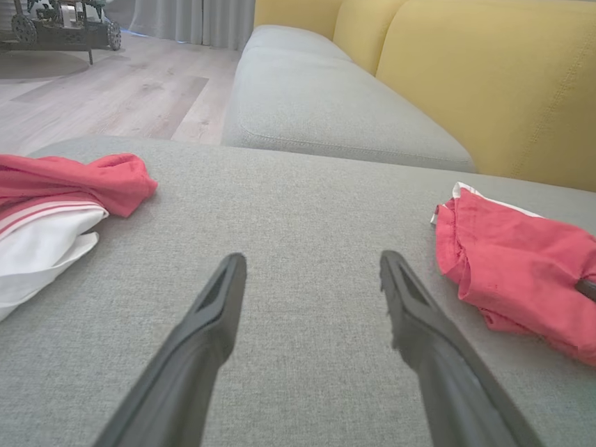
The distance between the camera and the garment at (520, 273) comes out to 25.2 centimetres.
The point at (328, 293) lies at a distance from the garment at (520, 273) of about 14.6 centimetres.
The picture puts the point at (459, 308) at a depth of 26.6 centimetres.
